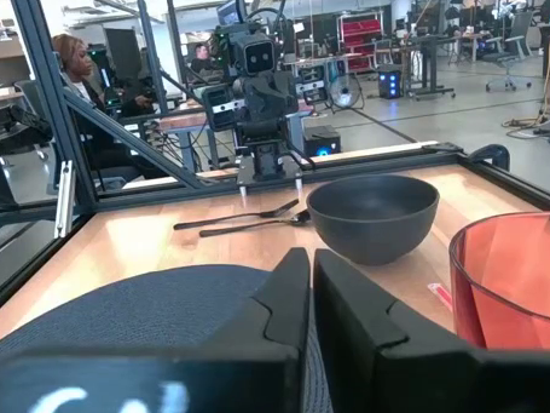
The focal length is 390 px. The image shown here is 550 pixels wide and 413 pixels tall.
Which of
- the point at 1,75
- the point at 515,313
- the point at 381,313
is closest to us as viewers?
the point at 381,313

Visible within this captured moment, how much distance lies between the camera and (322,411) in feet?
0.927

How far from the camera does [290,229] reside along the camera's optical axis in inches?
23.64

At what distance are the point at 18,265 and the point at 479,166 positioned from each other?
786 millimetres

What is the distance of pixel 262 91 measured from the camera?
1.846 ft

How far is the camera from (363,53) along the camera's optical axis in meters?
4.574

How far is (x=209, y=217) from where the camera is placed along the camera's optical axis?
0.687 meters

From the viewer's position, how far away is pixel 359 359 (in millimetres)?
68

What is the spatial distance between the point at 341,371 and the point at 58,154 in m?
0.803

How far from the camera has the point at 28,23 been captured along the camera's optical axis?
0.653 metres

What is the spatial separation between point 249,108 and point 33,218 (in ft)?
1.737

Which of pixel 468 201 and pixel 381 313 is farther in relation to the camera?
pixel 468 201

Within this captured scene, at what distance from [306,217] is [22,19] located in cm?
58.3

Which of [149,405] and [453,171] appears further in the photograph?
[453,171]

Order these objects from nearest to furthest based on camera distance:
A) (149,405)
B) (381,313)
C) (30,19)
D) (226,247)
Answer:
(149,405)
(381,313)
(226,247)
(30,19)

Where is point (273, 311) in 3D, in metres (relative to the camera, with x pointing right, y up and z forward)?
(0.000, -0.018, 0.068)

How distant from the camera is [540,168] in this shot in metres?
2.650

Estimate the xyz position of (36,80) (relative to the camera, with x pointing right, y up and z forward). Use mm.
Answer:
(-425, 224, 688)

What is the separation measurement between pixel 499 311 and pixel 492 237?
1.94 inches

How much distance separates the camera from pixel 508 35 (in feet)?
14.326

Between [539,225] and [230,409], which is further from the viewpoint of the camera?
[539,225]

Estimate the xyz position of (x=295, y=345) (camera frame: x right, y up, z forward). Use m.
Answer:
(0.003, -0.020, 0.057)

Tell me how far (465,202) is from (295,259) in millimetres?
579
